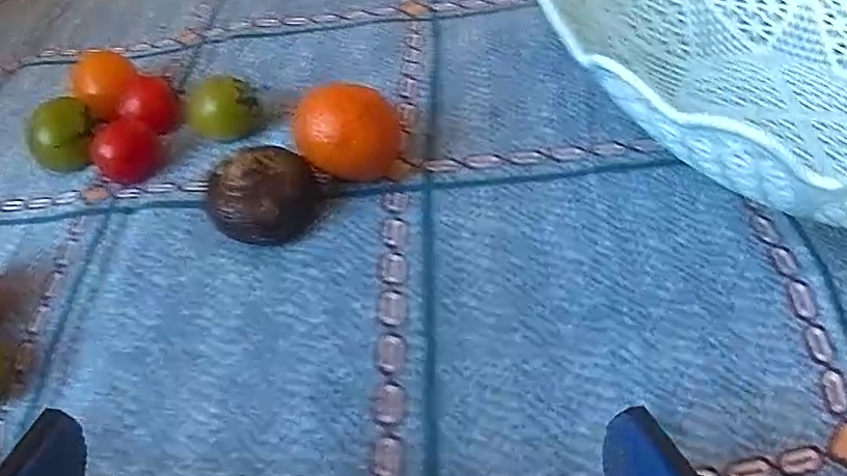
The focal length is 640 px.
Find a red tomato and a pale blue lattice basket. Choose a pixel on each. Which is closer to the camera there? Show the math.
Red tomato: pixel (124, 149), depth ≈ 25.0 cm
Pale blue lattice basket: pixel (815, 70), depth ≈ 22.2 cm
Comparison: 22.2 < 25.0
Closer to the camera: pale blue lattice basket
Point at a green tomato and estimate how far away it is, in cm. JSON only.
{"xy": [221, 107], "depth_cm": 25.4}
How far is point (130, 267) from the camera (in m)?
0.224
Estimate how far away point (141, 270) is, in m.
0.222
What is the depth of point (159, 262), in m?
0.223
